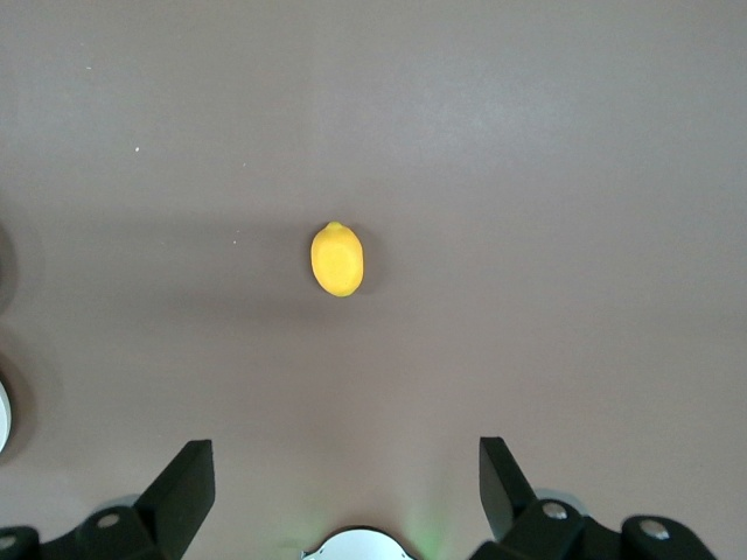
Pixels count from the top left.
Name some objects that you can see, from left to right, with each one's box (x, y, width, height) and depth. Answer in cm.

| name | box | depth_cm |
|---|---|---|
| white round object | [0, 383, 12, 70] | 61.9 |
| yellow lemon | [310, 222, 54, 76] | 52.6 |

